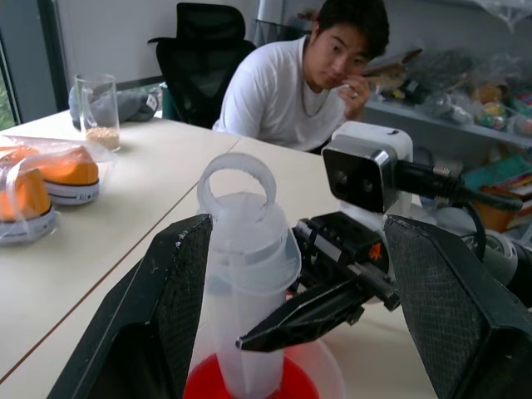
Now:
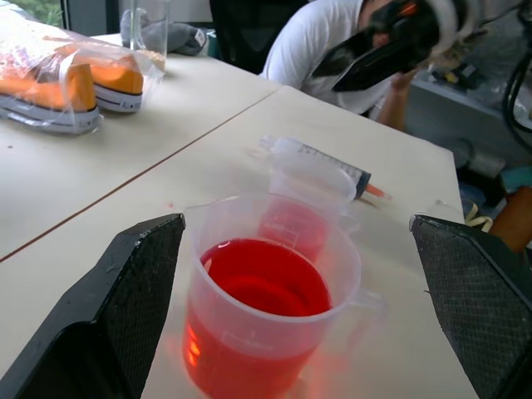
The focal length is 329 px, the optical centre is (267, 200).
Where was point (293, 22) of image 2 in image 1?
[241, 71]
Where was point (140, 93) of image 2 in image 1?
[96, 181]
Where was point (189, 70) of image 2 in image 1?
[144, 138]
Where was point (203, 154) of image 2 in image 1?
hidden
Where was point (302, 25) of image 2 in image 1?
[251, 73]
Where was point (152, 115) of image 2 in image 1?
[112, 198]
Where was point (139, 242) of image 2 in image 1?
on the gripper
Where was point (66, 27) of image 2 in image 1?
[12, 105]
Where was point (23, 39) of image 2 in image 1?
out of view
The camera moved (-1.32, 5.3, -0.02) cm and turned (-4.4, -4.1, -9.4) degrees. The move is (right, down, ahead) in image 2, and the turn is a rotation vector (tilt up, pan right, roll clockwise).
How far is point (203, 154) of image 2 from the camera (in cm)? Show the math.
In image 1: hidden, so can't triangulate
Estimated depth ≈ 41.9 cm
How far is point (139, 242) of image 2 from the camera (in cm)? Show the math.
In image 1: it moves with the camera, so can't triangulate
Estimated depth ≈ 7.4 cm
